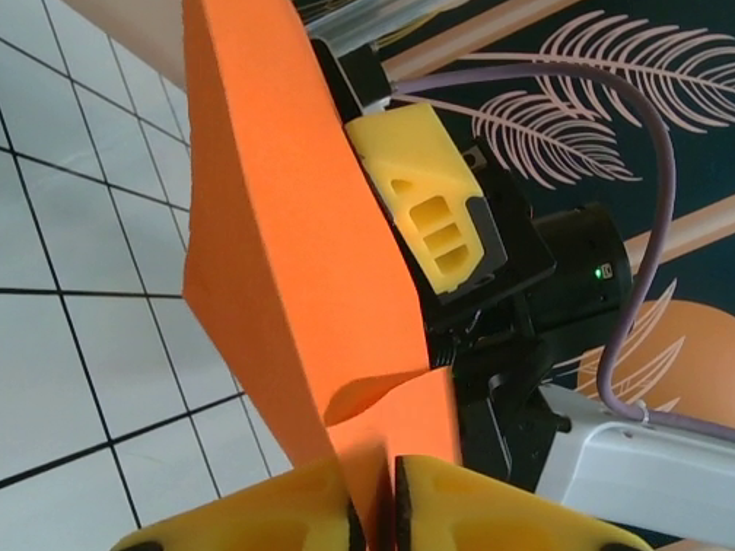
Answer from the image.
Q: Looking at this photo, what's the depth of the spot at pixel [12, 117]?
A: 39.3 cm.
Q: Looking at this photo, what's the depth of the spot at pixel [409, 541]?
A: 6.4 cm.
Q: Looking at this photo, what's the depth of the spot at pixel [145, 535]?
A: 6.6 cm.
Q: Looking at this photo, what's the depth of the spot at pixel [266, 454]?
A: 55.3 cm.
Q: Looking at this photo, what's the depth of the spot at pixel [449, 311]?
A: 19.9 cm.
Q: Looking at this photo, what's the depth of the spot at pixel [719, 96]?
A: 67.7 cm.
